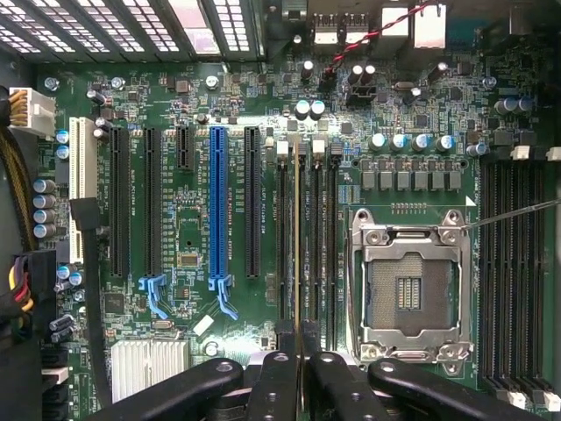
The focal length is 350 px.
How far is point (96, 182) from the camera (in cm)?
21.3
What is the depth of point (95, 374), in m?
0.210
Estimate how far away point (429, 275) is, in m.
0.210
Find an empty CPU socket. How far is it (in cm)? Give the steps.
Position in the image: (408, 295)
Edges: (361, 292), (470, 290)
Span in pixels = √((470 − 361)² + (292 − 290)²) = 109 px
Real span ≈ 6.8 cm
Distance = focal length × real span / span in pixels = 350 × 6.8 / 109 = 21.8 cm
